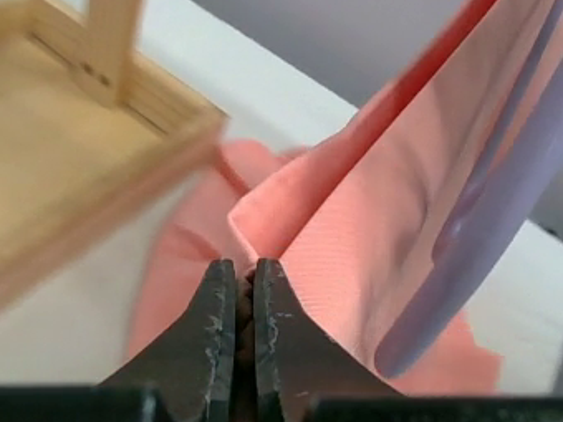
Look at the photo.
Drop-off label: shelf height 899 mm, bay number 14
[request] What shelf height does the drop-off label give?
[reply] The label gives a shelf height of 899 mm.
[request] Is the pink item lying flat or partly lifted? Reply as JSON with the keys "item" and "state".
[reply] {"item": "pink item", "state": "partly lifted"}
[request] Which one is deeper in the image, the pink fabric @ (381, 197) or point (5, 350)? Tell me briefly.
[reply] Point (5, 350), I'd say.
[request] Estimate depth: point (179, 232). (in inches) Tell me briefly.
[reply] Somewhere near 19.2 inches.
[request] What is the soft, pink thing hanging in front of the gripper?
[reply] A piece of fabric
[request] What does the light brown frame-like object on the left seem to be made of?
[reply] It seems to be made of wood.
